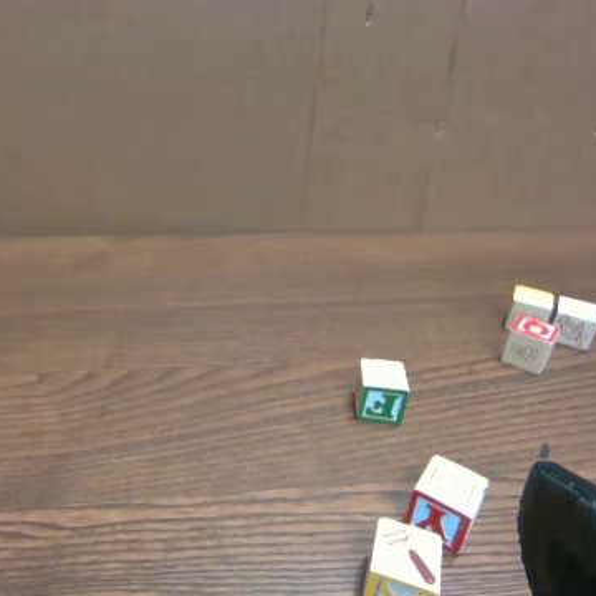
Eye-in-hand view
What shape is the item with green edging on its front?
A cube
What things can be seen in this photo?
Toy blocks, a wood-grain surface, a plain brownish-grey backdrop, a dark object at the right edge
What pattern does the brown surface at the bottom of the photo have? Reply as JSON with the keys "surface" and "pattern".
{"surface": "brown surface", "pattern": "wood grain"}
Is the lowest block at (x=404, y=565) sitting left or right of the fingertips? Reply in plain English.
right
